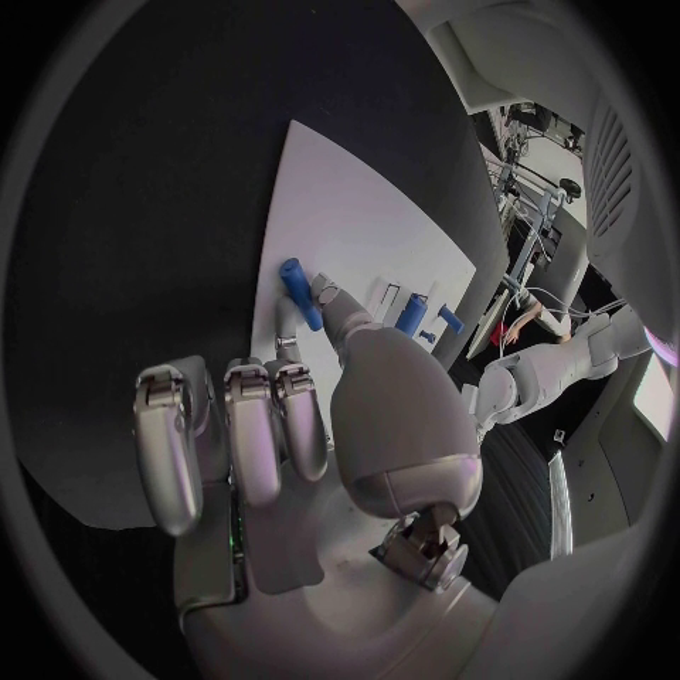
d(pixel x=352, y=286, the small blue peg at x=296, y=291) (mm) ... 59
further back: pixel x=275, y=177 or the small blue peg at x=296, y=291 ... small blue peg at x=296, y=291
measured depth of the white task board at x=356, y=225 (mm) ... 134
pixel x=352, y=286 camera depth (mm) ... 165
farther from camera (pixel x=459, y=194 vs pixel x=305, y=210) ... pixel x=459, y=194
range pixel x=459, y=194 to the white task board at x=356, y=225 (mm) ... 162
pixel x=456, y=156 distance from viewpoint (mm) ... 144
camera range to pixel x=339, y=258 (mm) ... 141
